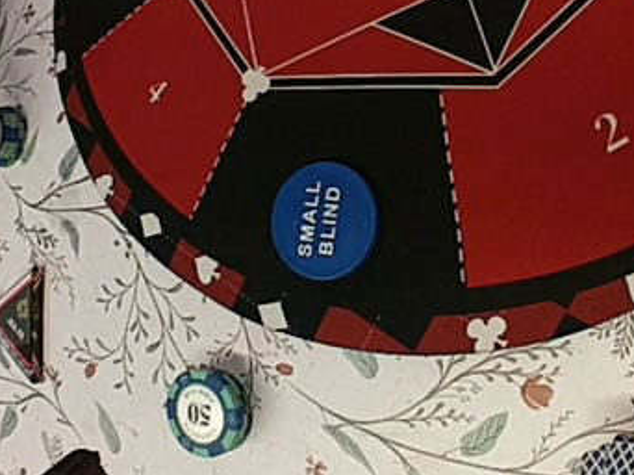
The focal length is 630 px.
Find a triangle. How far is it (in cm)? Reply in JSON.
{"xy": [442, 21], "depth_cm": 25.3}
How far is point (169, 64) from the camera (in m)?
0.31
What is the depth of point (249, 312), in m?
0.27
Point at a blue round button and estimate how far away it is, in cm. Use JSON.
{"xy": [325, 210], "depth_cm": 25.6}
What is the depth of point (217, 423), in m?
0.25
